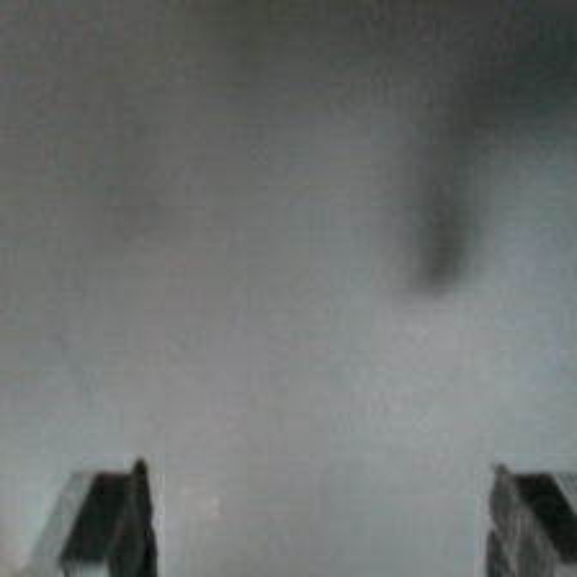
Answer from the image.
In the real scene, the surface at [150, 258] and the surface at [410, 45] are separated by 72 millimeters, point to point.
Along the optical axis, the surface at [248, 382] is offset behind the surface at [338, 29] by 25 millimeters.
The real-world distance between the surface at [449, 452] and the surface at [158, 86] is approximately 96 millimeters.
The z-distance from the camera to the surface at [158, 86] is 98 millimeters.
The surface at [513, 374] has a depth from the camera of 109 millimeters.
